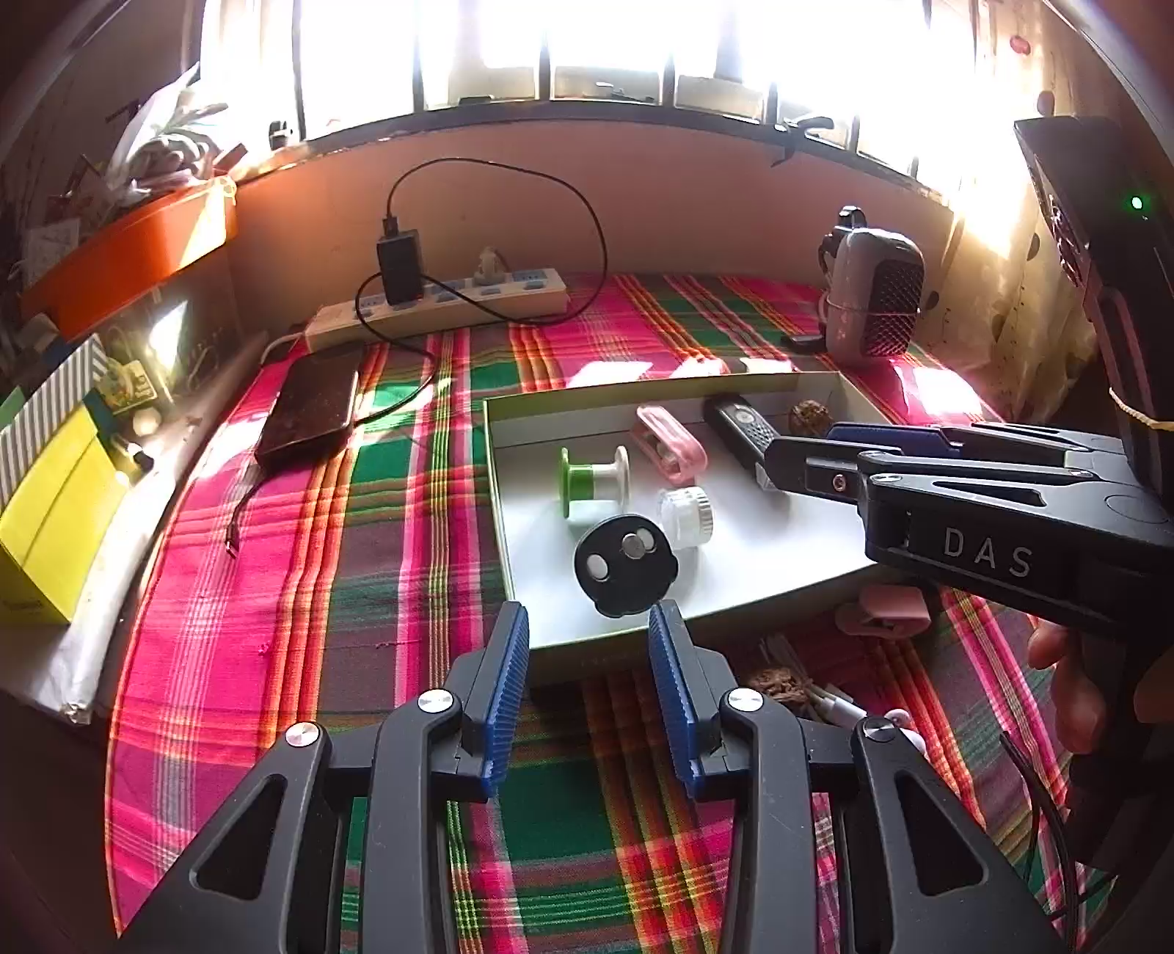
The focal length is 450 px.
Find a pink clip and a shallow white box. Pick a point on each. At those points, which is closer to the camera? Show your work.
Pink clip: pixel (658, 432), depth ≈ 23.4 cm
Shallow white box: pixel (780, 558), depth ≈ 20.8 cm
Comparison: 20.8 < 23.4
Closer: shallow white box
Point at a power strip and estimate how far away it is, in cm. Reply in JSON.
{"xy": [532, 293], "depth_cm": 38.6}
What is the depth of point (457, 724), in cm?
7.4
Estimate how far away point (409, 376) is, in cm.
32.9
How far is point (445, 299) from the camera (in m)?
0.378
